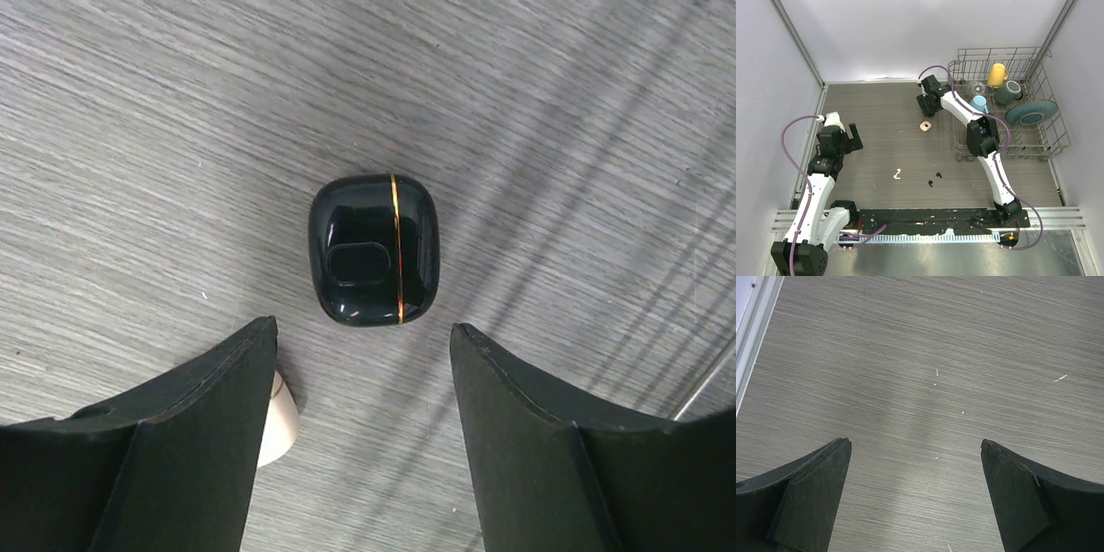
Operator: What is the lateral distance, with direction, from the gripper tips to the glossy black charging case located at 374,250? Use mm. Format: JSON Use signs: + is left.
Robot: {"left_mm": -4}
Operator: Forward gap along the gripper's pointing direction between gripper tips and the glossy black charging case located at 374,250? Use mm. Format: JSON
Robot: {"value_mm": 18}
